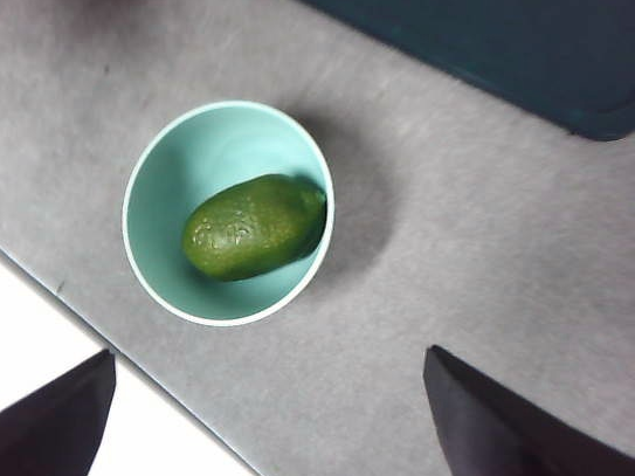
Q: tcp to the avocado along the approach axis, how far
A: Something like 149 mm.
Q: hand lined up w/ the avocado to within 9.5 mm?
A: no
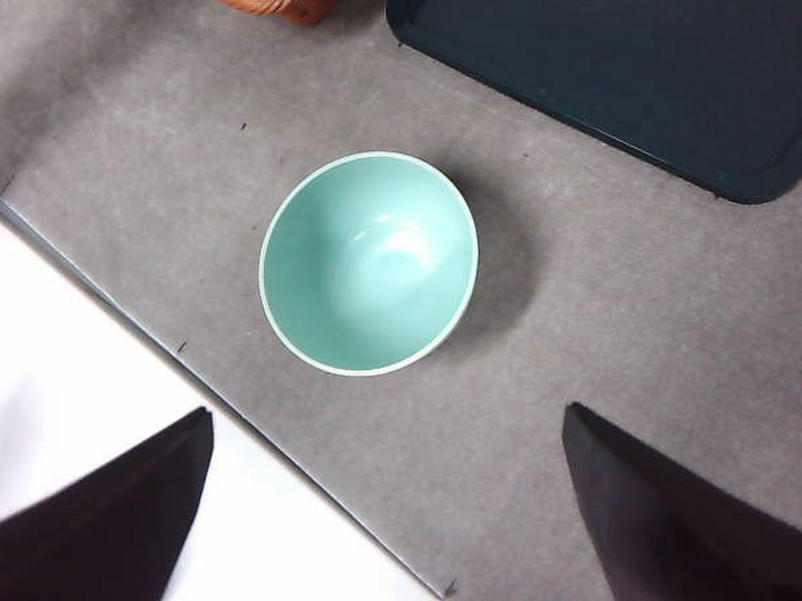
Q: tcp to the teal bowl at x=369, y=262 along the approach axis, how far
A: Something like 243 mm.
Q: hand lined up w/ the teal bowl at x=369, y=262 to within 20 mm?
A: no
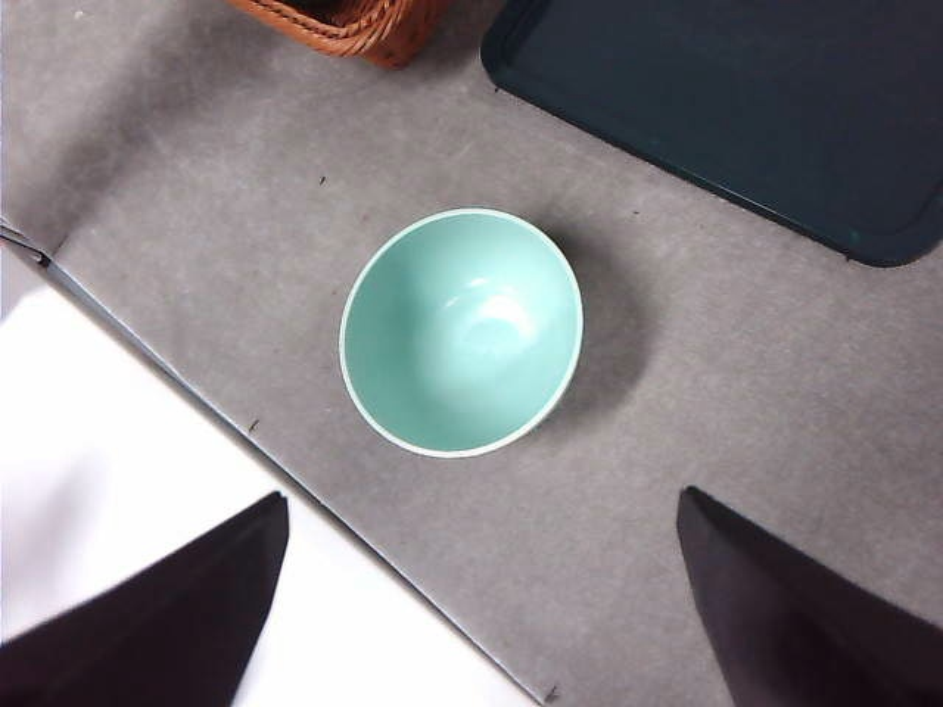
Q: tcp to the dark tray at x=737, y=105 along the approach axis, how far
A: Something like 266 mm.
